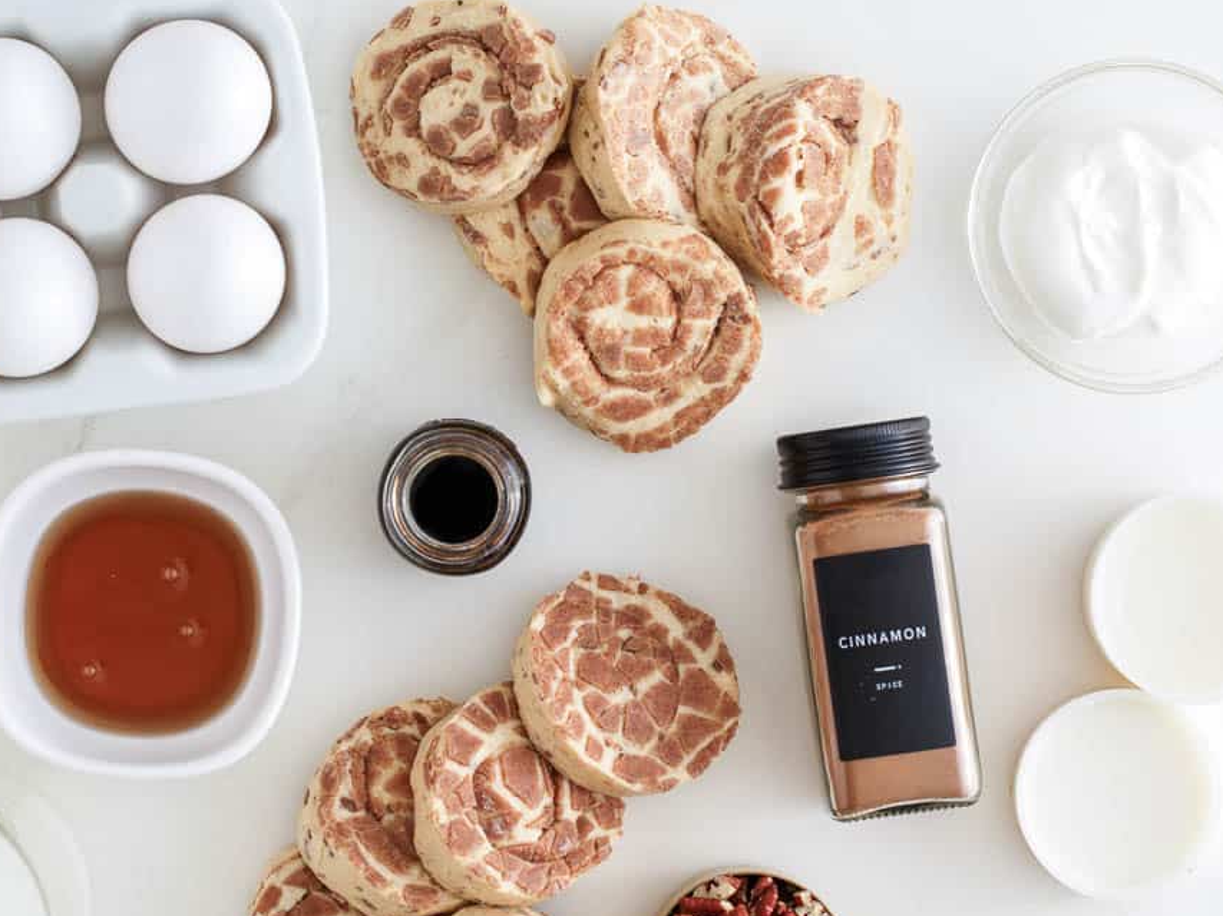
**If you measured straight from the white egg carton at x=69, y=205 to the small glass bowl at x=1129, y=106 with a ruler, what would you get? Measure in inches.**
12.1

